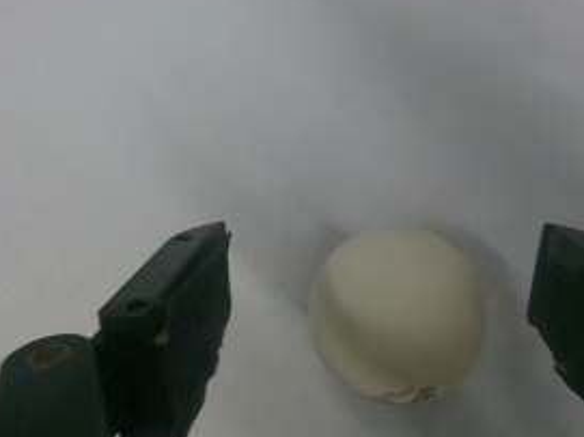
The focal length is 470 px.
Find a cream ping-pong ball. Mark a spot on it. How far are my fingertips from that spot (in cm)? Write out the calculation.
Where the fingertips would meet: pixel (370, 257), depth: about 11.2 cm
Cream ping-pong ball: pixel (395, 302), depth: about 11.6 cm
Forward = object depth - fingertip depth = 11.6 - 11.2 = 0.4 cm
Right of the fingertips: about 0.7 cm
Down from the fingertips: about 1.1 cm
Straight-line distance = sqrt(forward^2 + right^2 + down^2) = sqrt(0.4^2 + 0.7^2 + 1.1^2) = 1.4 cm
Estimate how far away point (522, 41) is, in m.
0.131
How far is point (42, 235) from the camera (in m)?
0.141
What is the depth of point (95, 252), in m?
0.139
